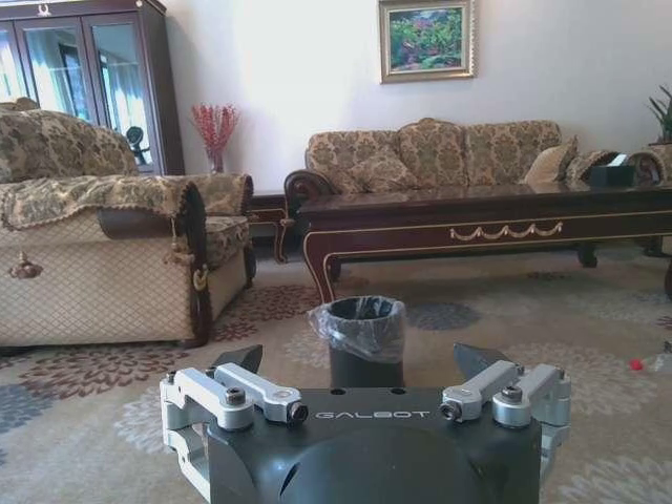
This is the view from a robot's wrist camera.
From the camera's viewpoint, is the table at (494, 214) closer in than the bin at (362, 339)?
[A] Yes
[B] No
B

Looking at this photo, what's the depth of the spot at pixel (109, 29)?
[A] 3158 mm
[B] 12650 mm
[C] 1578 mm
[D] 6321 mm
A

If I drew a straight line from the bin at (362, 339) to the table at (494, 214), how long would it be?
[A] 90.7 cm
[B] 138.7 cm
A

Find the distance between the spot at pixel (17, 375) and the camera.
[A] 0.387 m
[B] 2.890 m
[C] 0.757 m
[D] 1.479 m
D

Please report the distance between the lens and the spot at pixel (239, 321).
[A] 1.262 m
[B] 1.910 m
B

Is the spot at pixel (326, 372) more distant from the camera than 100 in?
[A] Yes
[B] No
B

